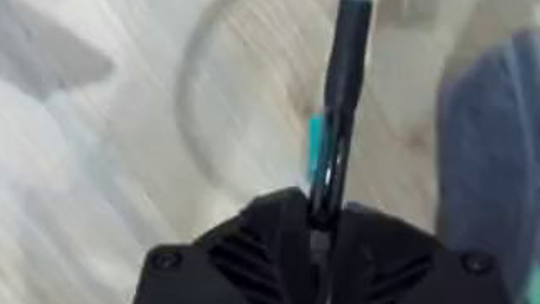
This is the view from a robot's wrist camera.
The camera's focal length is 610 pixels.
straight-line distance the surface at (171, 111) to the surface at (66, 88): 5.8 centimeters
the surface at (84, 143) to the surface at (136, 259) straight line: 7.3 centimeters
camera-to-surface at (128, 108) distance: 33.1 centimeters
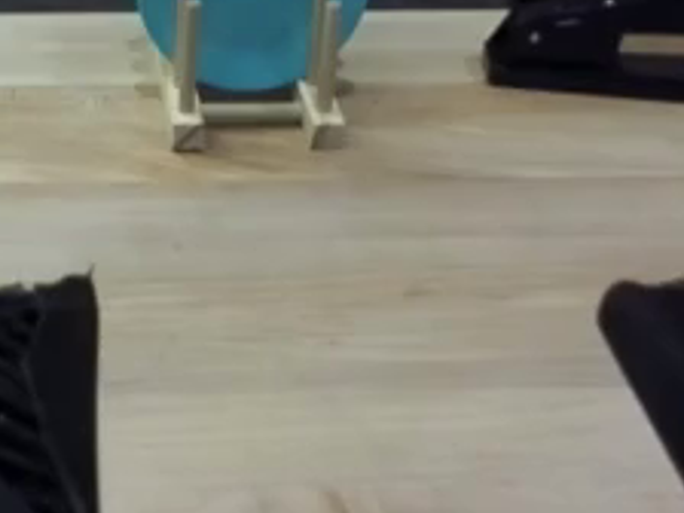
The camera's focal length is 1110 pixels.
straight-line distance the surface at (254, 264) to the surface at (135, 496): 13.4 centimeters
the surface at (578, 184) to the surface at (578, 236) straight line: 4.2 centimeters
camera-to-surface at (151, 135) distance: 54.4 centimeters
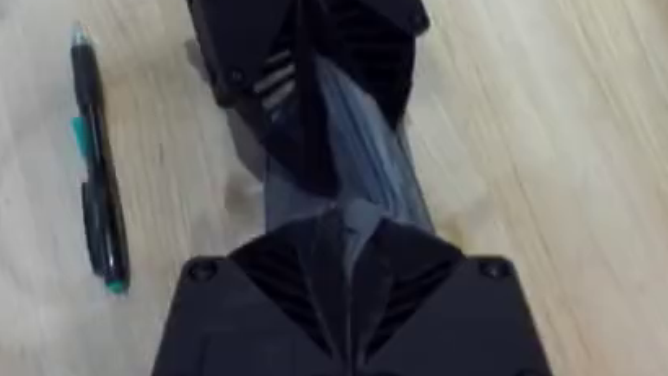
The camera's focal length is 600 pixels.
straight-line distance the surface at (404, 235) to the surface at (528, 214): 18.1 centimeters
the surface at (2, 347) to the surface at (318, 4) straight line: 21.3 centimeters
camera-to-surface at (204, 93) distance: 32.4 centimeters
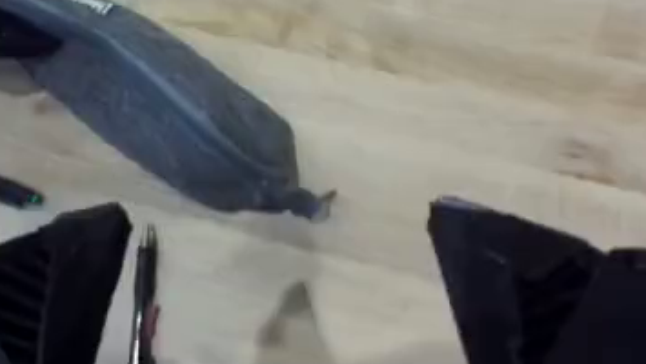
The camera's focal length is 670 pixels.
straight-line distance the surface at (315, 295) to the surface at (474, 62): 19.5 centimeters
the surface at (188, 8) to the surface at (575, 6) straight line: 27.7 centimeters
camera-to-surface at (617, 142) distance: 45.5 centimeters
